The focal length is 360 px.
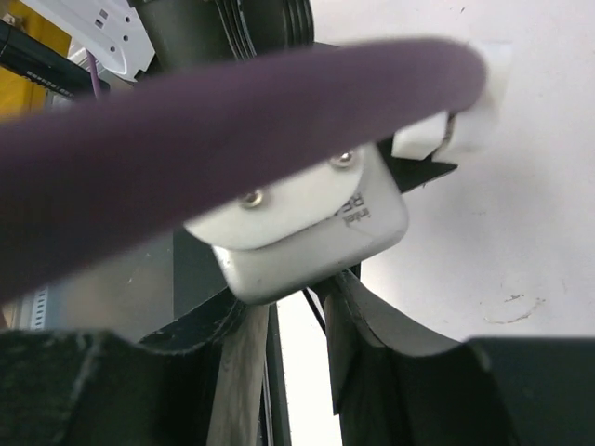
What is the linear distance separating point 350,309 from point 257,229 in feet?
0.113

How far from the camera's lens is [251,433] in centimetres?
10.5

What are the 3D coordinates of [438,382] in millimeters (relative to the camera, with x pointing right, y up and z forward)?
(16, -18, 41)

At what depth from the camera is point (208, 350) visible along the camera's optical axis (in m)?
0.061

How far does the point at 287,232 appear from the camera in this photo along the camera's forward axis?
2.97 inches

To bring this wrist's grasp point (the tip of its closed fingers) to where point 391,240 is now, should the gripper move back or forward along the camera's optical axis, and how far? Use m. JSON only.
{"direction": "back", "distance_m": 0.068}

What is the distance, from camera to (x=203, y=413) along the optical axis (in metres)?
0.060

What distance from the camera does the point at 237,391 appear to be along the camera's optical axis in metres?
0.080

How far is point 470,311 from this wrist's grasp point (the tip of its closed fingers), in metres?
0.228

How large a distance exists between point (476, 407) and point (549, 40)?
412 mm

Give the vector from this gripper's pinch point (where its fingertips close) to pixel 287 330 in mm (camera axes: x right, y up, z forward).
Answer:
(-11, -97, 245)

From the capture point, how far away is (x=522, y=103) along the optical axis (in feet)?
1.082

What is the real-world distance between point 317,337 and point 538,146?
0.898 ft

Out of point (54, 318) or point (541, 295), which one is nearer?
point (541, 295)

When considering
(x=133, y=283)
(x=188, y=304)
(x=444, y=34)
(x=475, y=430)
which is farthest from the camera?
(x=133, y=283)

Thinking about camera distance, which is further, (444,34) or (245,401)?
(444,34)

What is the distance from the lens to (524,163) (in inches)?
12.49

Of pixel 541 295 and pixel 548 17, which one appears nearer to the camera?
pixel 541 295

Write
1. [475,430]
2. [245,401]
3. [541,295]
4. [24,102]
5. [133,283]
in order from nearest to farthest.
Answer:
[475,430], [245,401], [541,295], [133,283], [24,102]

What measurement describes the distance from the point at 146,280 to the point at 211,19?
47.9 cm

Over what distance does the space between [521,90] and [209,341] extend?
1.233ft

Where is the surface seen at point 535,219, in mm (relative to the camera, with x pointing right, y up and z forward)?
(200, 5, 303)

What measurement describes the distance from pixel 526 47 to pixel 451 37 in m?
0.075

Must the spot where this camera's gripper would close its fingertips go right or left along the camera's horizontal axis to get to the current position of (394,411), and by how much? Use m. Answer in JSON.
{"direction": "right", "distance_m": 0.017}

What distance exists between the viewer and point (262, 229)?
7.4 centimetres

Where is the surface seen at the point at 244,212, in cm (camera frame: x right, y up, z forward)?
(-1.1, 0.3, 7.3)

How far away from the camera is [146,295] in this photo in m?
0.523
